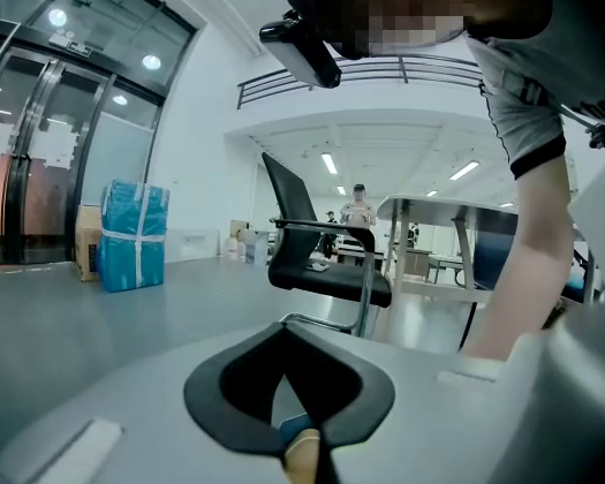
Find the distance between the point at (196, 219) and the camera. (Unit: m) The camera is 2.427 meters from the point at (196, 219).
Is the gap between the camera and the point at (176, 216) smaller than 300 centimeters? Yes
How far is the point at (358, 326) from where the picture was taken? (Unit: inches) That's 22.0 inches.
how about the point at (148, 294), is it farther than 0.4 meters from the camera Yes
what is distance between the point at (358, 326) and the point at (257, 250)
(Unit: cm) That's roughly 285.9 centimeters.
